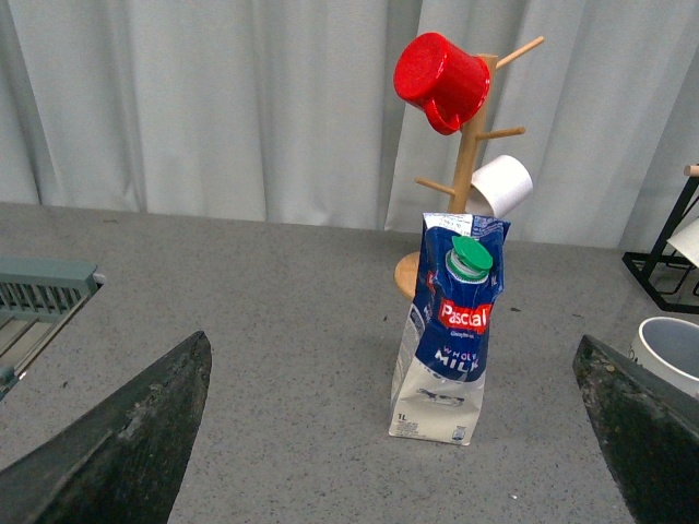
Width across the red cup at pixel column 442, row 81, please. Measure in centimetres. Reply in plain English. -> The true width of the red cup at pixel column 442, row 81 is 9.2 cm.
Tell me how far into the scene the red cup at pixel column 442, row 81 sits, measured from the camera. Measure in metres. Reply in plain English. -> The red cup at pixel column 442, row 81 lies at roughly 0.400 m from the camera.
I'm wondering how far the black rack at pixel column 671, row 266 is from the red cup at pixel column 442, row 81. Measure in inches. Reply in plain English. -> The distance from the red cup at pixel column 442, row 81 to the black rack at pixel column 671, row 266 is 20.5 in.
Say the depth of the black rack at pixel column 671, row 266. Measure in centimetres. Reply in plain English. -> The distance from the camera to the black rack at pixel column 671, row 266 is 66.9 cm.
